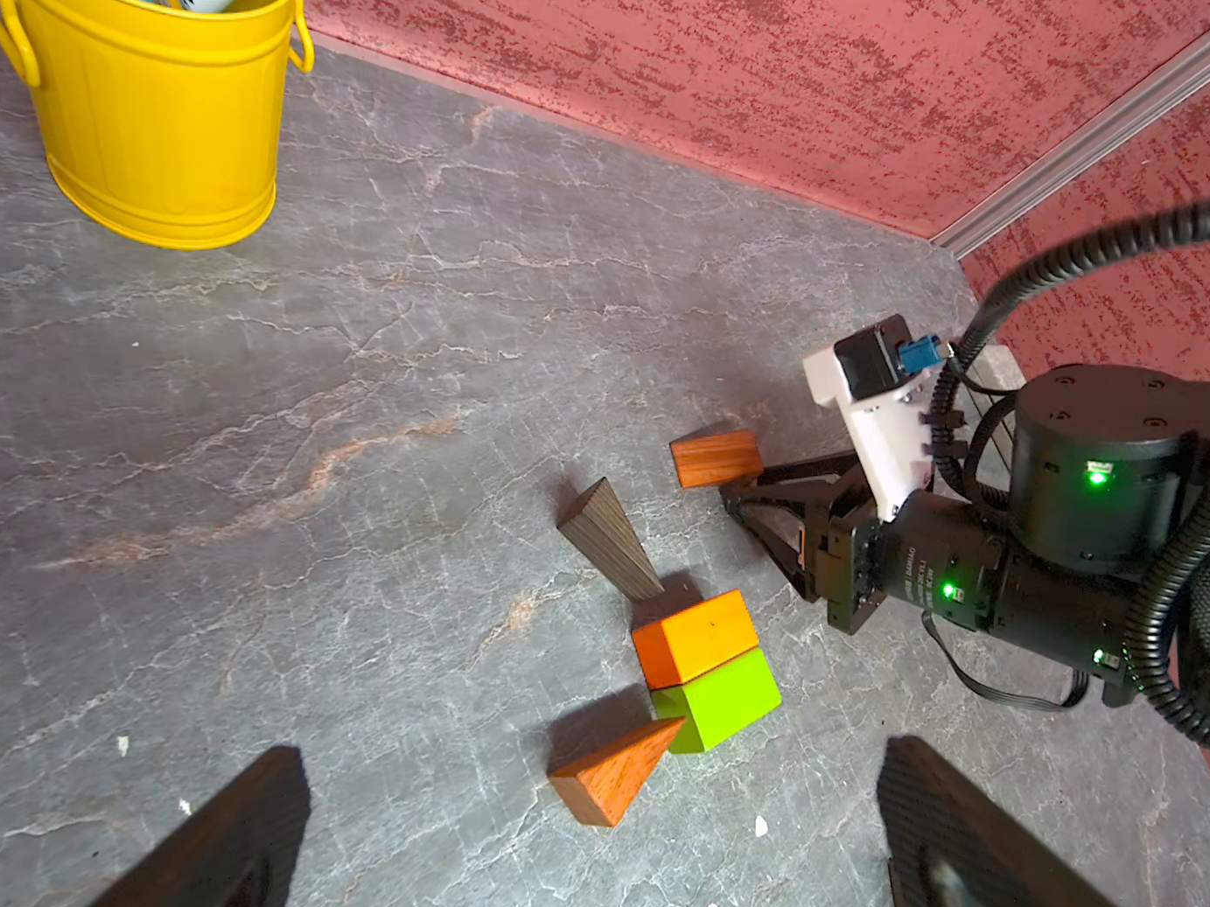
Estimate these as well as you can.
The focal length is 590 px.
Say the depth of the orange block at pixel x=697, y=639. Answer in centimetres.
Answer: 30.4 cm.
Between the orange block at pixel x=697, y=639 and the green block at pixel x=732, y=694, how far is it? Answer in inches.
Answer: 1.2 in.
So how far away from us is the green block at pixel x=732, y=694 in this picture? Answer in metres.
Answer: 0.303 m.
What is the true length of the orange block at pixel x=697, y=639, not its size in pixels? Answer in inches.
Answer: 2.6 in.
